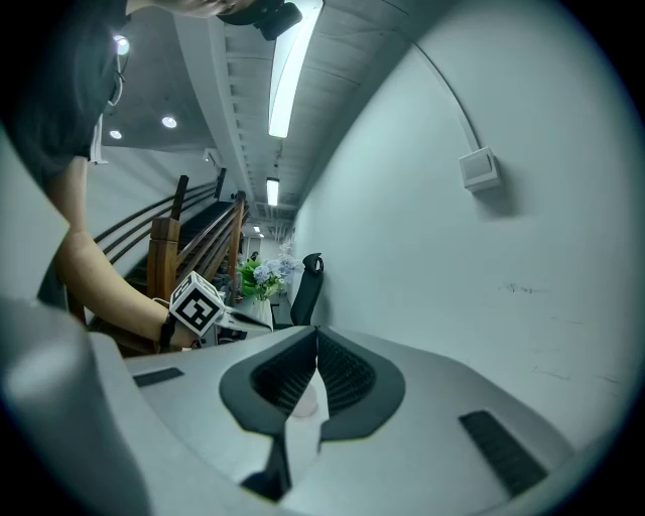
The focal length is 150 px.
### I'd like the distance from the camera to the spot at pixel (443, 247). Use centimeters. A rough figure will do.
36 centimeters

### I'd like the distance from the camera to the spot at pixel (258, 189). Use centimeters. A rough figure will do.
314 centimeters

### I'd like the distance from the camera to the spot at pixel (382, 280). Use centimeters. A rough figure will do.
61 centimeters

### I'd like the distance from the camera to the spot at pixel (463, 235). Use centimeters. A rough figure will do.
31 centimeters

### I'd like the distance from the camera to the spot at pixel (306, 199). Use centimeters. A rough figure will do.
252 centimeters

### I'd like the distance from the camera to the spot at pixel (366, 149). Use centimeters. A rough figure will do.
78 centimeters

